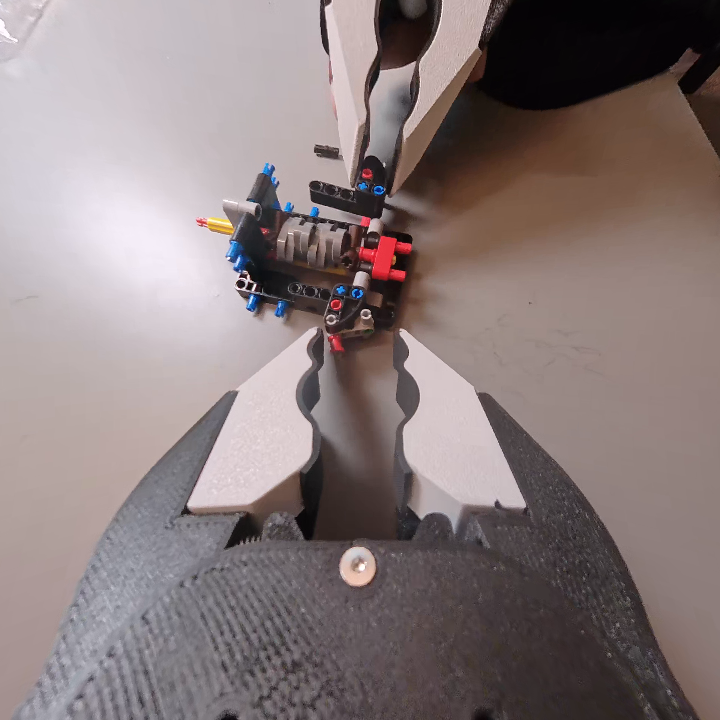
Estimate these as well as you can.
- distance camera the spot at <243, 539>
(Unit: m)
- 0.061 m.
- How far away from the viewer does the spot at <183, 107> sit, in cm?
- 21.0 cm.
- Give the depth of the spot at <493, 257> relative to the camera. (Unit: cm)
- 18.1 cm.
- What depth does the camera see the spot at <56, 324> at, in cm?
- 16.0 cm.
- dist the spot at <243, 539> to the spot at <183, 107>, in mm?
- 277 mm.
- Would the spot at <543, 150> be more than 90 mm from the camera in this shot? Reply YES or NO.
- YES.
